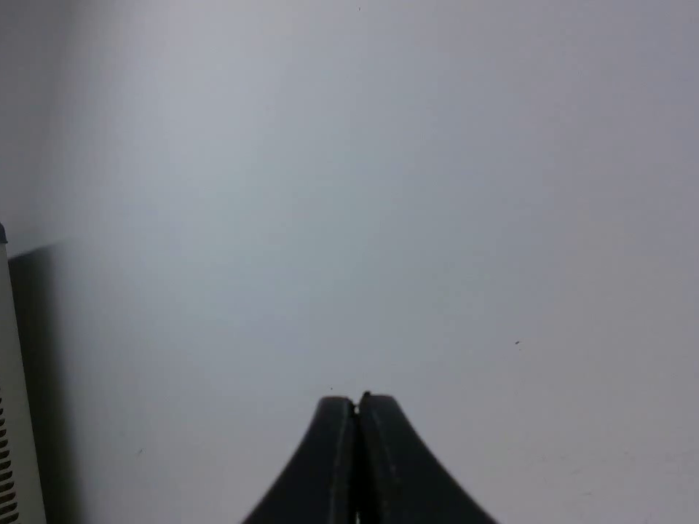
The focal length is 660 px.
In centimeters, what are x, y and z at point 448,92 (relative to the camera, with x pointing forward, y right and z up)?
(73.9, 10.9, 18.8)

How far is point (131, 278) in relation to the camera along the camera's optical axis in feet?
3.646

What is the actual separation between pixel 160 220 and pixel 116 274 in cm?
15.6

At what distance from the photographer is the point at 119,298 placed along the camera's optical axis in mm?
1135

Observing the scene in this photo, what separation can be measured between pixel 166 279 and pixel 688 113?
76.6 cm

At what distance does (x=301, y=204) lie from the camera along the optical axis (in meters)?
0.875

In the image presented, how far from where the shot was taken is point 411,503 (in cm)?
7.9

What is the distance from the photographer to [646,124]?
62.2 centimetres

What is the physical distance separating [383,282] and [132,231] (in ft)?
1.670

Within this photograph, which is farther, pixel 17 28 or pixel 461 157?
pixel 17 28

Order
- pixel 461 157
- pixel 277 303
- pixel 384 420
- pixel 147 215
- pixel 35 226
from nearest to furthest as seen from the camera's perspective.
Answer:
pixel 384 420 < pixel 461 157 < pixel 277 303 < pixel 147 215 < pixel 35 226

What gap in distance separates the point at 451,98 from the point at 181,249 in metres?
0.501

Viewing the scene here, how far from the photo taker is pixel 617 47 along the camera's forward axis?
0.633m

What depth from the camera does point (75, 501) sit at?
125.2 cm

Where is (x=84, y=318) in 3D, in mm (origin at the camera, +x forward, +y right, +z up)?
(1204, -486, -104)

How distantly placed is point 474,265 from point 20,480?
0.984m

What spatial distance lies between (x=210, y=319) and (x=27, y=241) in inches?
21.98

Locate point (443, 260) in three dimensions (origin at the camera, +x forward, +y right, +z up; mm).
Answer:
(753, 106, 1)

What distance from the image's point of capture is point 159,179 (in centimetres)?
105.4

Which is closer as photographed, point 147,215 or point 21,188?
point 147,215

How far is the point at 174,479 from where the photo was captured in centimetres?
107.1

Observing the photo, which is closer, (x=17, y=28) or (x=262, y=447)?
(x=262, y=447)

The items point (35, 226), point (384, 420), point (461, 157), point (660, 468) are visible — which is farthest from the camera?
point (35, 226)
